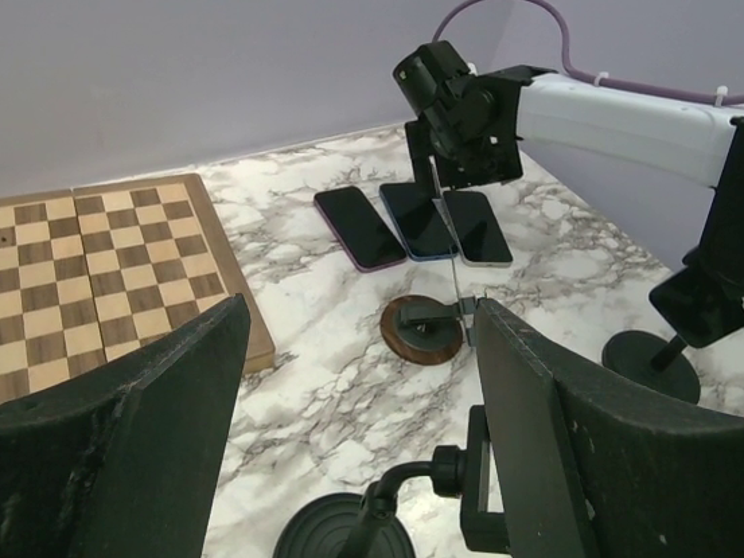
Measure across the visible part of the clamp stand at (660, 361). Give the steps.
Physical size ≈ 10.5 cm
Edge pixels: (607, 344), (695, 373)
Size in the image = sqrt((695 - 607)^2 + (373 - 344)^2) = 93 px
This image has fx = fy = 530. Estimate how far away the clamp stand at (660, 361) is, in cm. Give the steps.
Depth = focal length * physical size / size in the image = 530 * 10.5 / 93 = 59.8 cm
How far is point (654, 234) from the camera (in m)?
0.806
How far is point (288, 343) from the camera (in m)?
0.544
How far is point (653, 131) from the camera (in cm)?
40.3
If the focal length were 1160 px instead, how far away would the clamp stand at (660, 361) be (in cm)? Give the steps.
Depth = focal length * physical size / size in the image = 1160 * 10.5 / 93 = 131.0 cm
